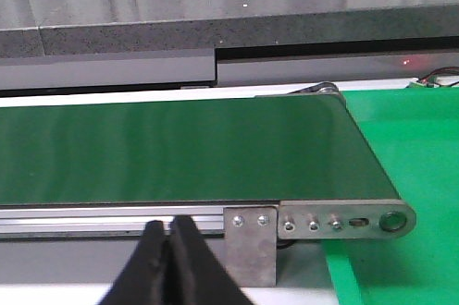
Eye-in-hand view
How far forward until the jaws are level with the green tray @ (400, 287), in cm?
Approx. 15.2 centimeters
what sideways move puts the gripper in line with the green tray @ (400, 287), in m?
Right 0.152 meters
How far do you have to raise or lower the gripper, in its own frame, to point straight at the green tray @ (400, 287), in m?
Down 0.135 meters
